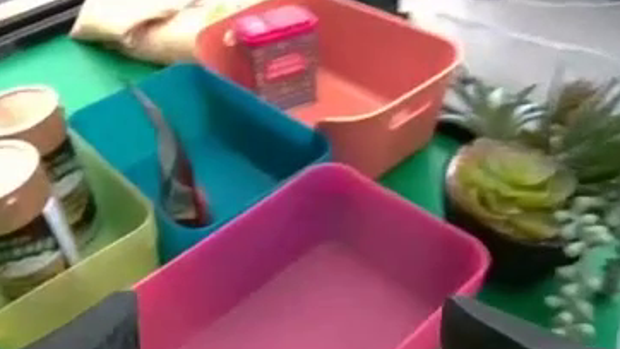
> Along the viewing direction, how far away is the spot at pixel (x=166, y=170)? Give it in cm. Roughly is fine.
39 centimeters.
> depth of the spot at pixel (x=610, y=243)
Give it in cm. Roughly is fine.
32 centimeters.
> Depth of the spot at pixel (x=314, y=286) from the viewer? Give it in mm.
370 millimeters.
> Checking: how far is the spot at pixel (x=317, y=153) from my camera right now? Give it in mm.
402 millimeters.
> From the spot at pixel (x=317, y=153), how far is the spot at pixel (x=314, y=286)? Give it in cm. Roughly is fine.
9 centimeters.
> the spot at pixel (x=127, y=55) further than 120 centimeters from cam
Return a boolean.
False
